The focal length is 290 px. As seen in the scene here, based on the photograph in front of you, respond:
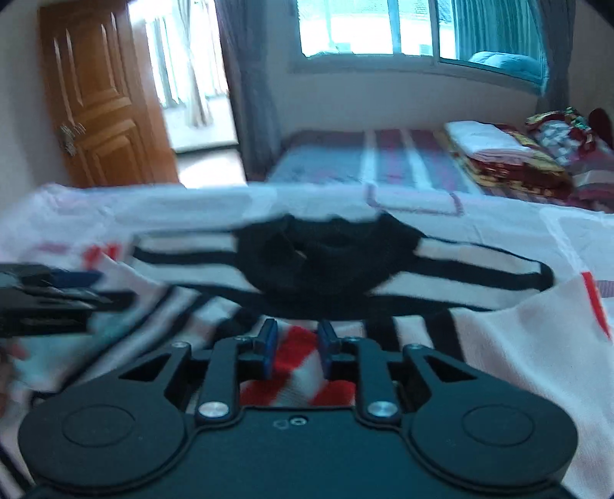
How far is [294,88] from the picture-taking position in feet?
4.872

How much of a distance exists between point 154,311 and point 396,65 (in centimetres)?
174.6

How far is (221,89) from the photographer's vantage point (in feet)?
9.550

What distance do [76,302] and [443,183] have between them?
3.601 ft

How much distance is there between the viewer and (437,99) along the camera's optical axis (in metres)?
1.351

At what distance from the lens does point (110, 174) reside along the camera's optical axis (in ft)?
4.992

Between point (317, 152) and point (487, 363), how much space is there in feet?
4.250

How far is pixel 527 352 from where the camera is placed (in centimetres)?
13.0

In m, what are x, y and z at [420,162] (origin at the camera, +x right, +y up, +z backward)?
(0.513, 0.431, -1.115)

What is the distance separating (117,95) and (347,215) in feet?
6.766

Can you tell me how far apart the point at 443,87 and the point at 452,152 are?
0.526 meters

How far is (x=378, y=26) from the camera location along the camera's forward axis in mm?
1261

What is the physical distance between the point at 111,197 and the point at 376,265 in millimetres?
445

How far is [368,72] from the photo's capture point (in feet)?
4.462

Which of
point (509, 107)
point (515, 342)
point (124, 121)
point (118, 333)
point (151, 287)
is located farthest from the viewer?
point (124, 121)

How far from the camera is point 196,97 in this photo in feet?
9.521

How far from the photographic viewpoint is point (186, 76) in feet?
9.033

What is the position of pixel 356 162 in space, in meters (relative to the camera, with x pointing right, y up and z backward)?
(0.229, 0.427, -1.161)

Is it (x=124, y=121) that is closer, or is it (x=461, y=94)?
(x=461, y=94)

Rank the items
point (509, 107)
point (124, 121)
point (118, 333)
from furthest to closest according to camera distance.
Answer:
point (124, 121) > point (509, 107) > point (118, 333)

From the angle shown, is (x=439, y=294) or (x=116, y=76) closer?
(x=439, y=294)

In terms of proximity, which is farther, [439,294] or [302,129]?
[302,129]

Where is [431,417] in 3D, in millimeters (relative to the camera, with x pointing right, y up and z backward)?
(29, -35, -52)
